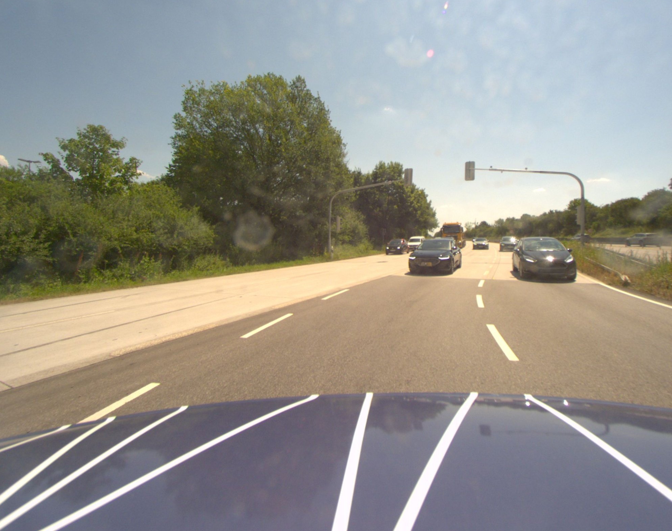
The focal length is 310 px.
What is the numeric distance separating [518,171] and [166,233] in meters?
20.3

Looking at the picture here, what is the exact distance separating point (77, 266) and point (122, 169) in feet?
20.7

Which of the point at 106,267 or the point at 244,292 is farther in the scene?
the point at 106,267

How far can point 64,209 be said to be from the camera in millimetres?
13197

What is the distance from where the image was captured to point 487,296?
8.05 metres

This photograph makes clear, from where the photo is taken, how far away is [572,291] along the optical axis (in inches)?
324

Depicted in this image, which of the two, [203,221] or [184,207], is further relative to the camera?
[184,207]

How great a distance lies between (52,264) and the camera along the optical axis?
1228 cm

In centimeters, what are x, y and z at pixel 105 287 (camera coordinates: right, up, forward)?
(-818, -74, 1228)

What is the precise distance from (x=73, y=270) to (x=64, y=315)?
245 inches

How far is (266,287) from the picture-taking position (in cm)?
1131

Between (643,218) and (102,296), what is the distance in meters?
63.5

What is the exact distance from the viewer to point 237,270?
55.3ft

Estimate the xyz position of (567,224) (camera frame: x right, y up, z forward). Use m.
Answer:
(58.62, 10.25, 71.09)

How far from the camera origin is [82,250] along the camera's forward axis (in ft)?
42.8

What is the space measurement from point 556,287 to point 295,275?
1047cm

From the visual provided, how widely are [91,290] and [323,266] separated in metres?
10.8

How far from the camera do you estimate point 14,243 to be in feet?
38.6

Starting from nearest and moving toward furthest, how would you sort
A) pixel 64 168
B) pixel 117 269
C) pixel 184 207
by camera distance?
1. pixel 117 269
2. pixel 64 168
3. pixel 184 207

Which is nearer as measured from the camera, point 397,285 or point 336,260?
point 397,285

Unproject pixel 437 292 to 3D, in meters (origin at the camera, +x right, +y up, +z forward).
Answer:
(3.03, -0.78, 8.89)

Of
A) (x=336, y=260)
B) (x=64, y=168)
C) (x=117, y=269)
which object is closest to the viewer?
(x=117, y=269)

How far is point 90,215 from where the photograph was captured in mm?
13810
